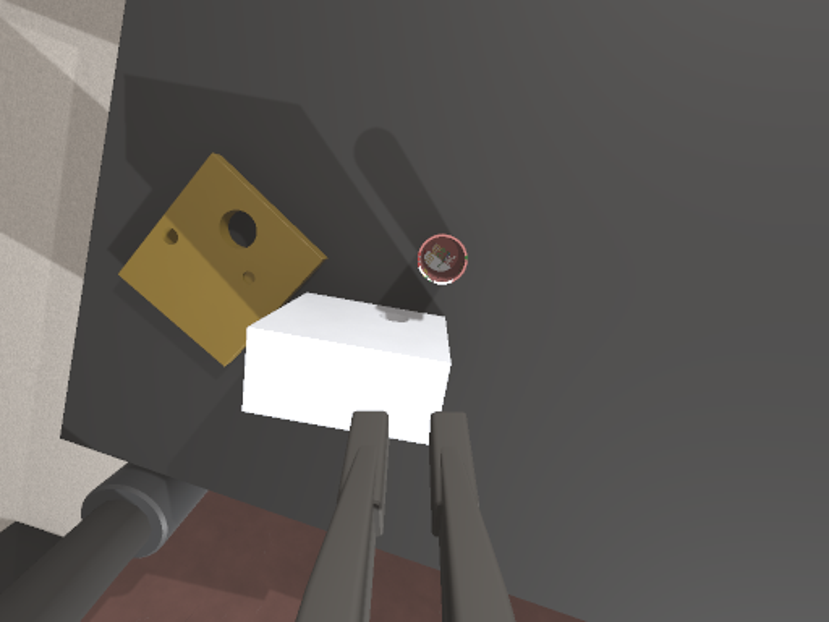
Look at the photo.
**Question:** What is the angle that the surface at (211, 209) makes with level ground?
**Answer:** ~0°

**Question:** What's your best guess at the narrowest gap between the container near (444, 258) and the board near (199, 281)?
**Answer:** ~81 mm

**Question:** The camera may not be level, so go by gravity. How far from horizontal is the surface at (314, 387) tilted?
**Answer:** ~0°

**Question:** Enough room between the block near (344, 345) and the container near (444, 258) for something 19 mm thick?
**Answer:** yes

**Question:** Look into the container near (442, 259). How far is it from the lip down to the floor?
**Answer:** ~46 mm

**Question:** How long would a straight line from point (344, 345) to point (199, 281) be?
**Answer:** ~176 mm

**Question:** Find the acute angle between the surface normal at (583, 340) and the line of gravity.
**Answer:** ~0°

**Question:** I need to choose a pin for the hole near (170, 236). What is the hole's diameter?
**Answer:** ~14 mm

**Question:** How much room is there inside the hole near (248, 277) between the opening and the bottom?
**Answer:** ~4 mm

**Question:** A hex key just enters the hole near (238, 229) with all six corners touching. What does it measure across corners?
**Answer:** ~32 mm

